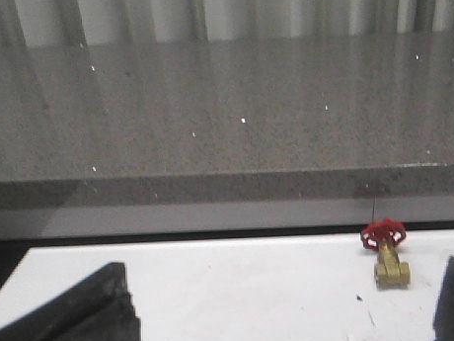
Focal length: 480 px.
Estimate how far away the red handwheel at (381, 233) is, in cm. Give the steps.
True size ≈ 5.2 cm
Opposite edges: (361, 238), (404, 229)
Size in pixels = sqrt((404 - 361)^2 + (238 - 229)^2) = 44 px
Depth = focal length * true size / size in pixels = 480 * 5.2 / 44 = 56.7 cm
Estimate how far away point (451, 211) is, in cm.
59.7
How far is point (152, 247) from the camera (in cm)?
59.2
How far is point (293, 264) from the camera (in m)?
0.556
